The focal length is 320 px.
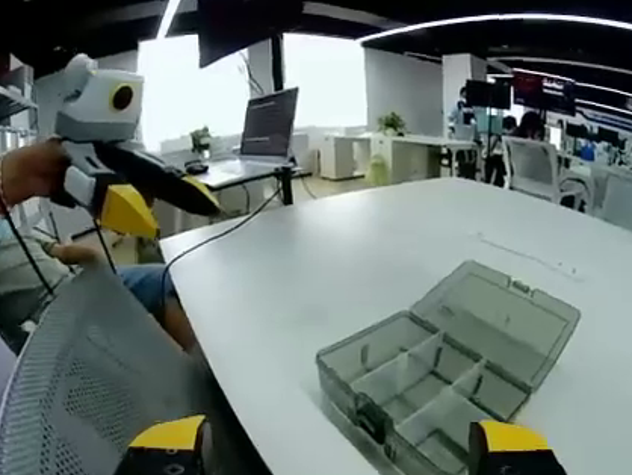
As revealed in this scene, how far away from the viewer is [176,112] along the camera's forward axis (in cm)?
406.8

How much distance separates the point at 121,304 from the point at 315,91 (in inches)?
214.17

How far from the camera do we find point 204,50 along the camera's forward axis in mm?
1041

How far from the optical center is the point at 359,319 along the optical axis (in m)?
0.40

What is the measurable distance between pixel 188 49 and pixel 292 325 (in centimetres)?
490.4

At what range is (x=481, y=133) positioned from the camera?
389.6cm

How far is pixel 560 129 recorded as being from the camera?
2.17 meters

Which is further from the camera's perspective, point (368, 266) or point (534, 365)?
point (368, 266)

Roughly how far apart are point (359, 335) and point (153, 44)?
5.07 metres

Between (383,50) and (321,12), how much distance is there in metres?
1.75

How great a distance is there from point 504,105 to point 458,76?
260.1 cm

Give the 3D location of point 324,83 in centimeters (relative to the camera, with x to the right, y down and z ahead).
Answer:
(11.9, -267.9, 508.0)

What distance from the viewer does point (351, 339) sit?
0.29 metres

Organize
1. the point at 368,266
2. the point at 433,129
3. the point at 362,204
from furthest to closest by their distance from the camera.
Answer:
the point at 433,129
the point at 362,204
the point at 368,266

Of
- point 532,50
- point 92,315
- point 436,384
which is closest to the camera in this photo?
point 92,315

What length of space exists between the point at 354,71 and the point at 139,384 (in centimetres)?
600.1

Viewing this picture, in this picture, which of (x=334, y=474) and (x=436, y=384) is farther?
(x=436, y=384)

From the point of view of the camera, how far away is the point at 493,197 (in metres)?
1.00

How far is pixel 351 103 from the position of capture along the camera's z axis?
5.38 meters

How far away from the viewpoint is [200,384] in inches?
12.38

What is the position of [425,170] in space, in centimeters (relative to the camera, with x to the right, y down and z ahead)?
(158.6, -102.2, 442.7)

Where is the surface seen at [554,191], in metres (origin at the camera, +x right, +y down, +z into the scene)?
(1.587, -0.376, 1.703)

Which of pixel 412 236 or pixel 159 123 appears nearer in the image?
pixel 412 236
